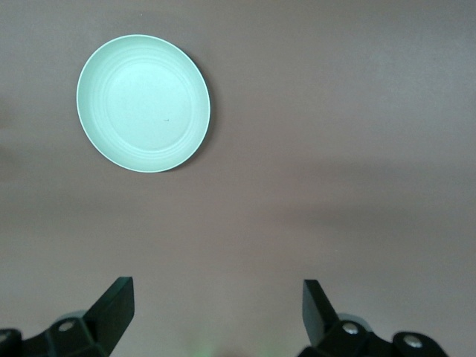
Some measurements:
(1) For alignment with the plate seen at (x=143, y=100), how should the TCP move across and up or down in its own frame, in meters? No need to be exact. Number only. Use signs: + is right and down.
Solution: (-0.15, -0.16)
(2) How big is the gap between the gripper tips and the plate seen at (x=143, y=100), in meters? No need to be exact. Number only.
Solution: 0.42
